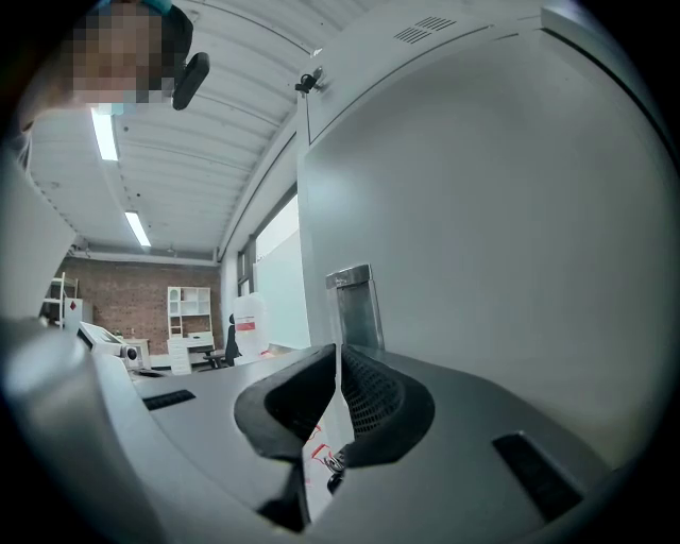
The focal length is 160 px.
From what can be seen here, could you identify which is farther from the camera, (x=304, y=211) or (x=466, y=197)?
(x=304, y=211)

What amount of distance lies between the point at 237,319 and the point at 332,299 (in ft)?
4.35

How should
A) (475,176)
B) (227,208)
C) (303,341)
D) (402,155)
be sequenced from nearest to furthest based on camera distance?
1. (475,176)
2. (402,155)
3. (303,341)
4. (227,208)

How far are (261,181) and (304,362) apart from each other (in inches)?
83.89

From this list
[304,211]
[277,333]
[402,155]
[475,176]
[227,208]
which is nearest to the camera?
[475,176]

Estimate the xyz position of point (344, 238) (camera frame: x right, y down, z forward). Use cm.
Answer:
(0.5, -2.4, 12.4)

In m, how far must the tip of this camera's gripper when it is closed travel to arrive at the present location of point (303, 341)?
1.53

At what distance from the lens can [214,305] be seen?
336.1 centimetres

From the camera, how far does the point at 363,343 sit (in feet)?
0.38

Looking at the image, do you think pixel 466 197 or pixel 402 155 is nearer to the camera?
pixel 466 197

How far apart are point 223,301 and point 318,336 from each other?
4139 millimetres

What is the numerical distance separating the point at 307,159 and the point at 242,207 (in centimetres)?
243.9

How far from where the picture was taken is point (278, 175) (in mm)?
1538

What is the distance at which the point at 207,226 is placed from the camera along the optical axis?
2.56 m

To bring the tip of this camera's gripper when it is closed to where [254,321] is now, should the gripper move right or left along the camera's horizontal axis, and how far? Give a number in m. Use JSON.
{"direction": "left", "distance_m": 0.636}

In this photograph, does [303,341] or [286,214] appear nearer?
[303,341]

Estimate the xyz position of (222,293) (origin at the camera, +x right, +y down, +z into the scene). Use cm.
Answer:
(-276.1, 57.3, 331.7)

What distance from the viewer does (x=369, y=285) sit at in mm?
105

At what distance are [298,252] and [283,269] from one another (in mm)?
364

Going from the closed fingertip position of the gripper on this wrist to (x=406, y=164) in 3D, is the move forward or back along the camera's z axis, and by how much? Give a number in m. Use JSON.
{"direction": "back", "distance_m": 0.019}

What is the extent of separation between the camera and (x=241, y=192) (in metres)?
1.95

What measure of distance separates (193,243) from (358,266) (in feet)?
14.62

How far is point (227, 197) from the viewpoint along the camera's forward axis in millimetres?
2005

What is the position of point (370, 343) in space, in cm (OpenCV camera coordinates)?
(2.4, 5.6, 11.4)

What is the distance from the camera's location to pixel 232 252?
3.19 m

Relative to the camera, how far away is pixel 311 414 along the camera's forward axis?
7.1 cm

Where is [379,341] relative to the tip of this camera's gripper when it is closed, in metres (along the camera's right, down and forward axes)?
(0.037, 0.001, 0.006)
